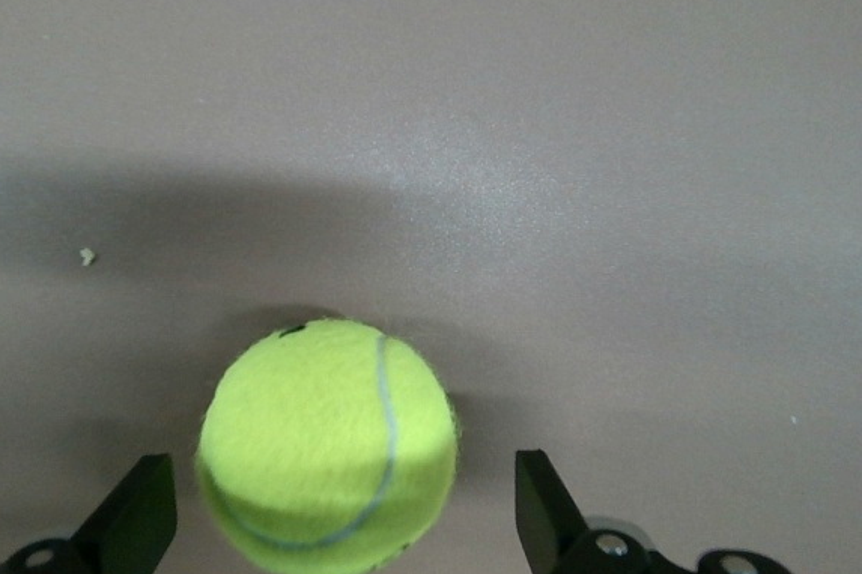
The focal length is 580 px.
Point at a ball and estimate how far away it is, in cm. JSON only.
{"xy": [328, 448], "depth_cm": 13.0}
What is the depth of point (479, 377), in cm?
19.2
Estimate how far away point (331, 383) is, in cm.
13.7
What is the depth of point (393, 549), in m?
0.138
